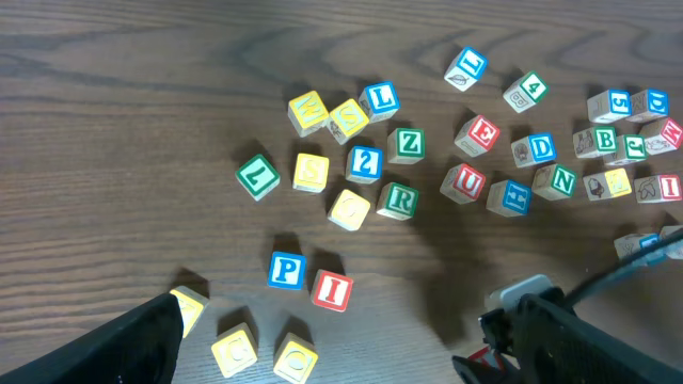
Nearest to the fingers out of the yellow block located at column 233, row 350 and the cube located at column 465, row 69?

The yellow block

Figure out the distance from the fingertips to the blue block located at column 288, row 262. A rough figure will do.

Roughly 9 inches

